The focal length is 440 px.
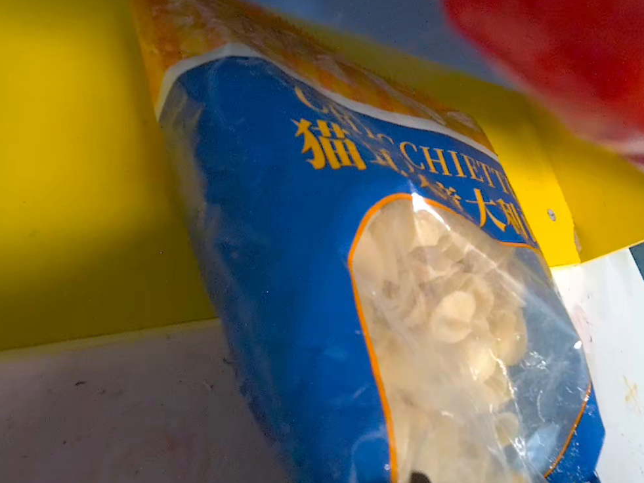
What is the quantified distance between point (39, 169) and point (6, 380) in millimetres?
56

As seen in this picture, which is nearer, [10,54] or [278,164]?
[278,164]

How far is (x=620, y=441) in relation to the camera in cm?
27.8

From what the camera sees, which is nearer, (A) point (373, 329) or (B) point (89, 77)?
(A) point (373, 329)

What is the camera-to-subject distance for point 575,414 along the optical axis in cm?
13.7

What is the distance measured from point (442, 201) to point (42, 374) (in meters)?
0.123

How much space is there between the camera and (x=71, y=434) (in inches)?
5.14

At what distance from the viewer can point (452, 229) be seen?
0.126 m

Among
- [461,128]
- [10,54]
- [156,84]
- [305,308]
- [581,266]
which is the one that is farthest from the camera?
[581,266]

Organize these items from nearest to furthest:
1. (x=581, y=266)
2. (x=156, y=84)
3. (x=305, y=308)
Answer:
1. (x=305, y=308)
2. (x=156, y=84)
3. (x=581, y=266)

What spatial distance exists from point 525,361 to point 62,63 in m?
0.172

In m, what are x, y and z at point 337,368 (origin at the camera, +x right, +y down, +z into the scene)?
(0.003, 0.022, 0.081)

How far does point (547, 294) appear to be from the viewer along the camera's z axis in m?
0.145

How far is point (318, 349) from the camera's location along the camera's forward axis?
0.082 meters

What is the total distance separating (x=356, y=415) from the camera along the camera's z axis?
0.254 feet

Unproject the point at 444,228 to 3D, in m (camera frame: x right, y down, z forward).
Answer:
(0.036, -0.003, 0.123)

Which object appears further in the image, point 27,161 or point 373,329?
point 27,161

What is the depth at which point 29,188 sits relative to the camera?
13.5cm

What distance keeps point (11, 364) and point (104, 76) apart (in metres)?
0.089

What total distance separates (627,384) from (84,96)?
370mm

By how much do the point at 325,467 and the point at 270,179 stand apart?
5.6 cm

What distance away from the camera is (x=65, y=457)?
0.128m

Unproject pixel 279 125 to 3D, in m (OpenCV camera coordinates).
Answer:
(-0.010, -0.026, 0.110)
